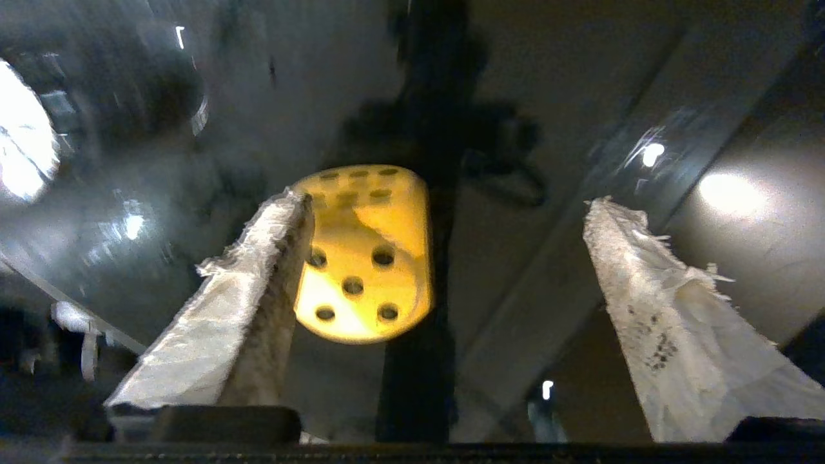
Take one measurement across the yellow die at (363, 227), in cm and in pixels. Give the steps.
Real size: about 7.0 cm
Edges: (363, 165), (363, 343)
Apparent size = 343 - 165 = 178 px
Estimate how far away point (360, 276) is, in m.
0.147
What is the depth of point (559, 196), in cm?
18.1
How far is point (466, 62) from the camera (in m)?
0.159
